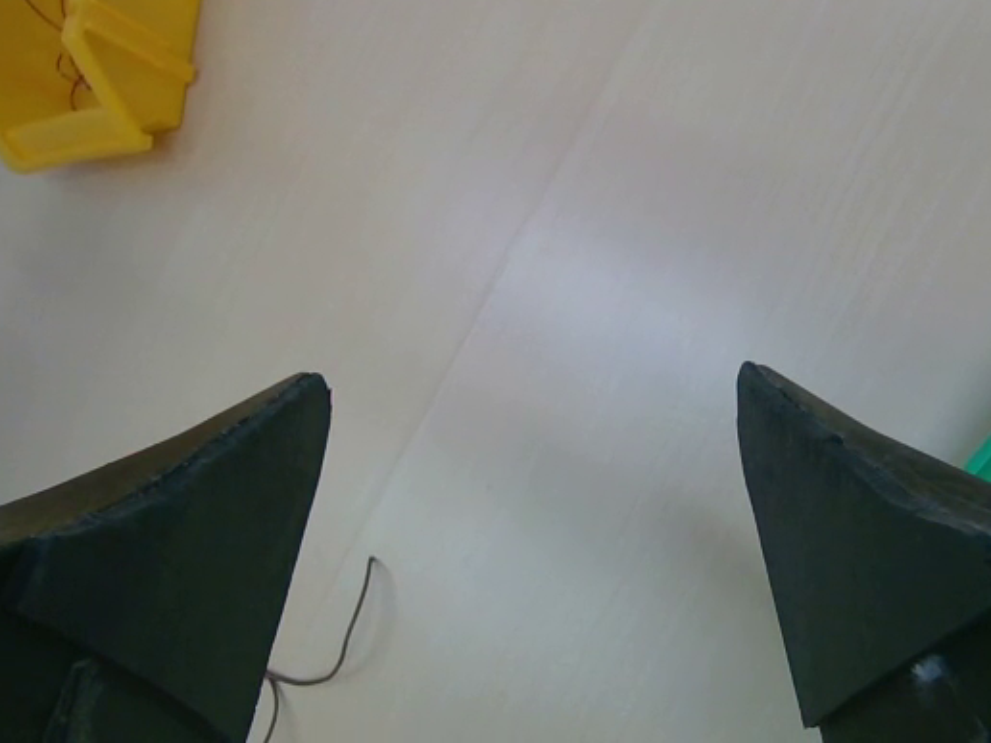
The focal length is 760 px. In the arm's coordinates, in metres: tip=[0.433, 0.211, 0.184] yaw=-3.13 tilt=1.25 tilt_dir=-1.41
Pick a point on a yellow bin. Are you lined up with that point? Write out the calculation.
Yellow bin: pixel (120, 43)
Going straight down, the gripper lands at: (708, 465)
Error right in the image ≈ -0.285 m
Error up in the image ≈ 0.229 m
Image right, in the arm's axes = (cos(yaw), sin(yaw)) = (cos(-3.13), sin(-3.13)) = (-1.000, -0.012)
Image up, in the arm's axes = (-sin(yaw), cos(yaw)) = (0.012, -1.000)
Move = error right · image right + error up · image up = -0.285 · (-1.000, -0.012) + 0.229 · (0.012, -1.000) = (0.288, -0.226) m
New position = tip + move = (0.433, 0.211) + (0.288, -0.226) = (0.721, -0.015) m
Distance to move = √(0.288² + (-0.226)²) = 0.366 m
Lined up (within 0.02 m)? 0.366 ≥ 0.02, so no
